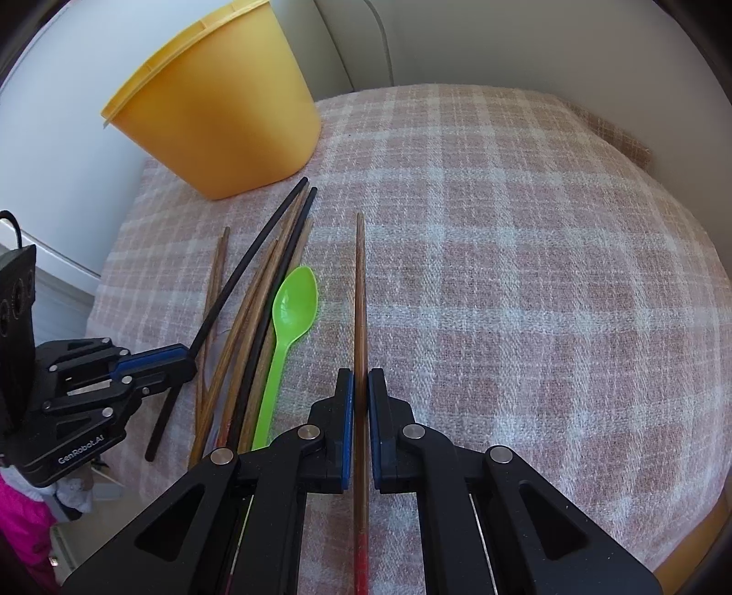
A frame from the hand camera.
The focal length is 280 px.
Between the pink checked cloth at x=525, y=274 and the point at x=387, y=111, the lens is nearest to the pink checked cloth at x=525, y=274.
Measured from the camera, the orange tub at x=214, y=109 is 12.3 cm away.
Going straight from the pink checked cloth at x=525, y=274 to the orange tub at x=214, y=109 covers 20.0 cm.
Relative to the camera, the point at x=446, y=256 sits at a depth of 14.0 cm.
